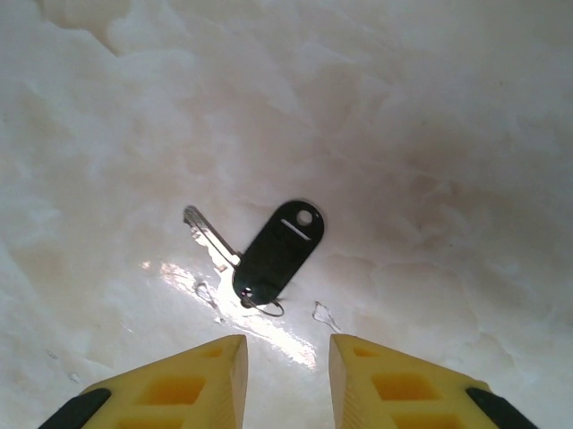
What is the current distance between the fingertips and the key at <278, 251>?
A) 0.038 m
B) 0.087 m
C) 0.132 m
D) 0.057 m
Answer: D
